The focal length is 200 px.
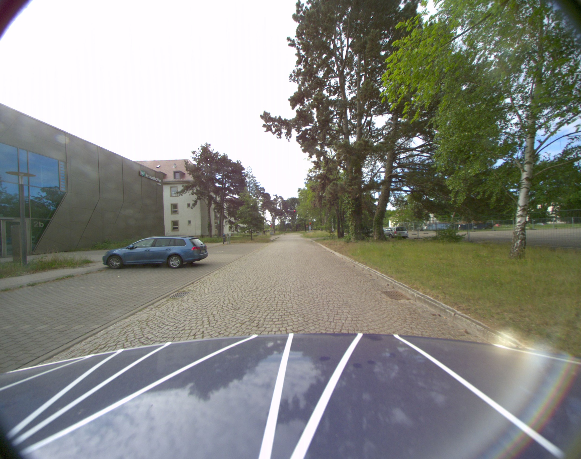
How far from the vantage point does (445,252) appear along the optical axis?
32.1 feet

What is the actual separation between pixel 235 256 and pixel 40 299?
9.25 metres

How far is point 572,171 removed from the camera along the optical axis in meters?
6.23

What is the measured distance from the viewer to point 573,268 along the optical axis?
5413mm

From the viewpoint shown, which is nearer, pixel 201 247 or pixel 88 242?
pixel 201 247

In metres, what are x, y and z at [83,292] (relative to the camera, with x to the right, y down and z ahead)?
(-6.32, 1.85, 6.19)

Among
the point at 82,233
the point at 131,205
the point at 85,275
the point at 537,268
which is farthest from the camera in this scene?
the point at 131,205

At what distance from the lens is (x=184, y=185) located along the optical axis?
36954 millimetres

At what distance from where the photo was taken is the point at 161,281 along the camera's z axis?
762 cm

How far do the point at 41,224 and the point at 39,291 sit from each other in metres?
13.7

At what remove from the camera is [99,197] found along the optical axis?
1949cm

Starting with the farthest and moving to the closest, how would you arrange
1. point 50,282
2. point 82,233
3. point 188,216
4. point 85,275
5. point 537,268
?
point 188,216 → point 82,233 → point 85,275 → point 50,282 → point 537,268

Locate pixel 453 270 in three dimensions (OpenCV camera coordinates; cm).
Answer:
(488, 117, 617)

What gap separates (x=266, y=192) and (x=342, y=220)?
56.5 metres

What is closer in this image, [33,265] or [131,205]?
[33,265]

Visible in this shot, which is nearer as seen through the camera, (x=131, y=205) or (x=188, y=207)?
(x=131, y=205)

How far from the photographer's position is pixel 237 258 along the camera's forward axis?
1333cm

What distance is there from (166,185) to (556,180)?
1938 inches

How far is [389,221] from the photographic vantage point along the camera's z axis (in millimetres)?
58276

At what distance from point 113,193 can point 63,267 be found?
1487 cm

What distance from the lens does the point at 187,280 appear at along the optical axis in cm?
766

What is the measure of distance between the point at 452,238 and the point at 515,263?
31.4 feet

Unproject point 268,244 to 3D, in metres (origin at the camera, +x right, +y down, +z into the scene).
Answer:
(-2.80, 1.61, 25.02)
